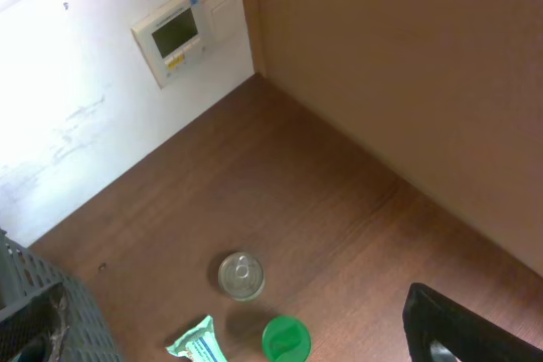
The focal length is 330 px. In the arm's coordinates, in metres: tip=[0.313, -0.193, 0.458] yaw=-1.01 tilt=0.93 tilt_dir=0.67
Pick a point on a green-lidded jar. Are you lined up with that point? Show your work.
Green-lidded jar: at (286, 335)
Spot straight below the gripper: (280, 343)
Gap right in the image ~ 0.008 m
Gap up in the image ~ 0.010 m
Image right, in the arm's axes = (cos(yaw), sin(yaw)) = (cos(-1.01), sin(-1.01)) = (0.532, -0.847)
Image up, in the arm's axes = (-sin(yaw), cos(yaw)) = (0.847, 0.532)
Move = gap right * image right + gap up * image up = 0.008 * (0.532, -0.847) + 0.010 * (0.847, 0.532) = (0.013, -0.001) m
New position = tip + move = (0.313, -0.193) + (0.013, -0.001) = (0.326, -0.194) m
Length of the move = sqrt(0.013**2 + (-0.001)**2) = 0.013 m
Lined up (within 0.02 m)? 0.013 < 0.02, so yes
